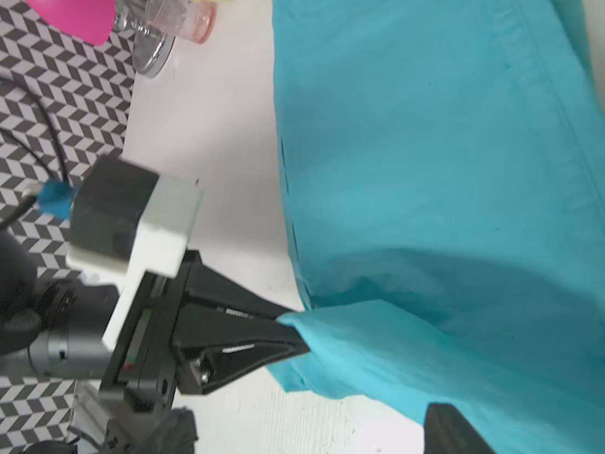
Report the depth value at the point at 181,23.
47.7 centimetres.
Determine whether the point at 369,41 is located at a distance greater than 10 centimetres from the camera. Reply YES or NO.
YES.
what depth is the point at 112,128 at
70.5 centimetres.
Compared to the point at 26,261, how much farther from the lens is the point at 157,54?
37.7 centimetres.
